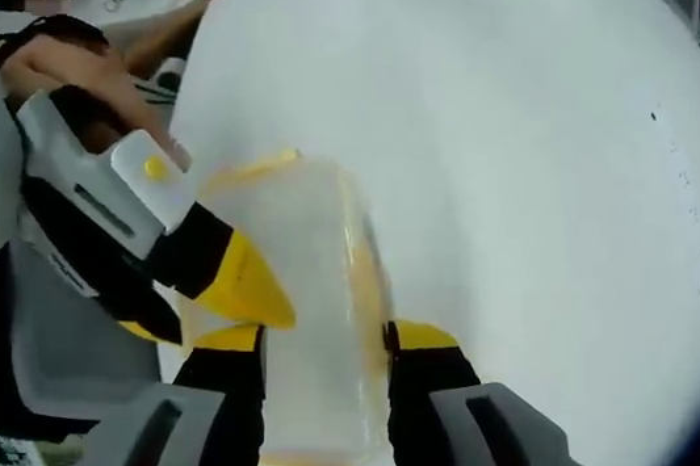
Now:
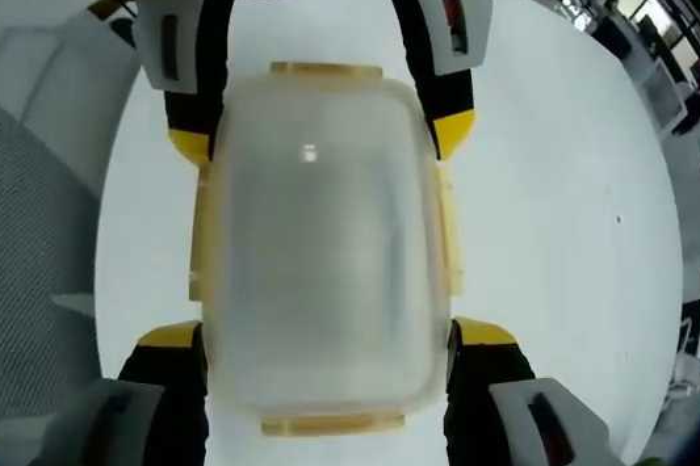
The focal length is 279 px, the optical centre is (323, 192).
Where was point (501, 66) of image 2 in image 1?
[466, 1]
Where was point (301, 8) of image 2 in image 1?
[280, 22]
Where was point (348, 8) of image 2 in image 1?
[316, 8]
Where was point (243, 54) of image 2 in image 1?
[241, 71]
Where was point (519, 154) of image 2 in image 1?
[493, 72]
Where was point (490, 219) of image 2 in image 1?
[462, 138]
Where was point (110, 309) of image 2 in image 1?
hidden
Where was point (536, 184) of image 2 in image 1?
[520, 95]
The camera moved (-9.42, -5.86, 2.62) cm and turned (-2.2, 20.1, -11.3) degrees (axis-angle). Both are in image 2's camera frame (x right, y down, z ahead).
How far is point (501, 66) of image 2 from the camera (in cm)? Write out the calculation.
Same point in image 1: (466, 1)
Lens distortion: too large to triangulate
Depth: about 26.6 cm
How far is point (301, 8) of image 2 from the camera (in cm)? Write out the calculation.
Same point in image 1: (280, 22)
Lens distortion: too large to triangulate
Depth: about 26.1 cm
